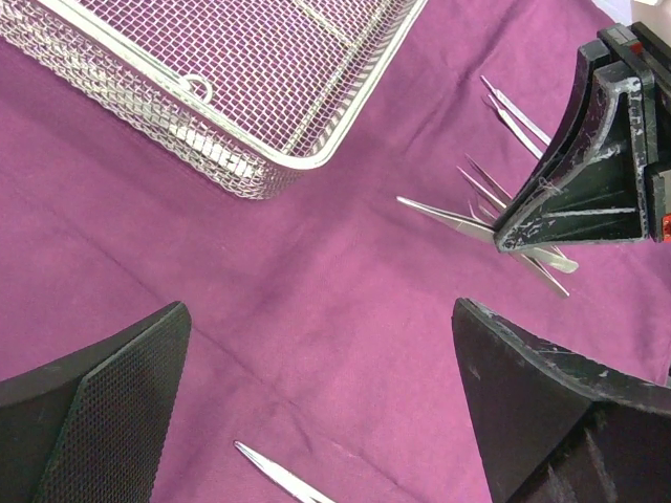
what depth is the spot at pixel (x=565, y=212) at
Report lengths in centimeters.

26.3

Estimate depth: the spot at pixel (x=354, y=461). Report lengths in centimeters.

26.2

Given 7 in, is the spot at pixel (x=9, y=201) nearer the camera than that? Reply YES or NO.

NO

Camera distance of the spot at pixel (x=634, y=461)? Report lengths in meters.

0.064

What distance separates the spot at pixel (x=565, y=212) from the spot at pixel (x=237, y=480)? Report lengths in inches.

9.2

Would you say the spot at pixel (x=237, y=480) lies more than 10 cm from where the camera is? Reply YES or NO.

YES

